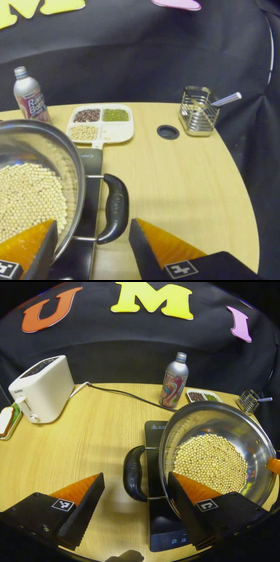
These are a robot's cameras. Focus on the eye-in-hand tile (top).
the spot at pixel (182, 194) depth from viewpoint	27.6 cm.
camera-to-spot at pixel (79, 85) distance	50.2 cm.
sensor-to-spot at pixel (209, 88) distance	56.0 cm.
estimated 3D distance, the spot at pixel (182, 194) to the spot at pixel (79, 85)	45.7 cm.
the spot at pixel (15, 48) observed depth	35.9 cm.
measured distance the spot at pixel (165, 41) to the spot at pixel (209, 88)	23.3 cm.
